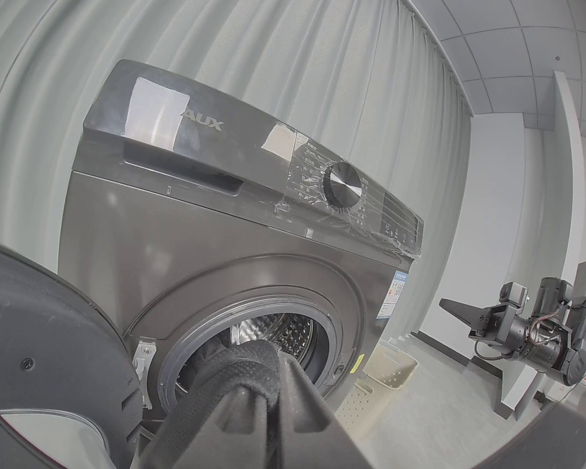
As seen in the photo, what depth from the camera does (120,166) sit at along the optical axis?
0.146 meters

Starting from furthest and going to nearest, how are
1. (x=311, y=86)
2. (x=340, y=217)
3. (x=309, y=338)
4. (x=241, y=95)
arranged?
(x=311, y=86) > (x=241, y=95) > (x=309, y=338) > (x=340, y=217)

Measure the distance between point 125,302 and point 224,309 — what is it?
11.7cm

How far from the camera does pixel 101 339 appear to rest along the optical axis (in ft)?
0.331

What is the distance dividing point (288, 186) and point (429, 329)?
8.736 ft

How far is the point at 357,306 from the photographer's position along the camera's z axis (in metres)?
0.368

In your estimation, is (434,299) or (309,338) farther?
(434,299)

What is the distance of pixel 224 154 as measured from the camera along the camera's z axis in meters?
0.188

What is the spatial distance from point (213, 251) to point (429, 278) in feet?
7.404

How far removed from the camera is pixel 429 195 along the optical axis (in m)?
1.534

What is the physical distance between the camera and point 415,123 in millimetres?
1285

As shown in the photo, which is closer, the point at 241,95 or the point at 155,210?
the point at 155,210

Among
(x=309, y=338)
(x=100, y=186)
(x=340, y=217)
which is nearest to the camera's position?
(x=100, y=186)

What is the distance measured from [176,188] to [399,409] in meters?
1.426

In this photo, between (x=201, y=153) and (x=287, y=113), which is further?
(x=287, y=113)

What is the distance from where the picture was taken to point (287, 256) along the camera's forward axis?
267 millimetres

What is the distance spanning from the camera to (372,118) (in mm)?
1045

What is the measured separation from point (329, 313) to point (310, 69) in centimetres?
101.1

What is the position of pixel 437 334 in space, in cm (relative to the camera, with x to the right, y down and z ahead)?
(166.6, 109.3, 195.8)

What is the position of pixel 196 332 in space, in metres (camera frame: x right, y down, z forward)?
(-0.118, 0.121, 0.221)

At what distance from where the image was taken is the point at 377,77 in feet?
3.376

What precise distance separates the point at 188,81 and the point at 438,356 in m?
2.734

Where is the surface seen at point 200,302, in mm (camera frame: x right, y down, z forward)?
(-108, 80, 221)
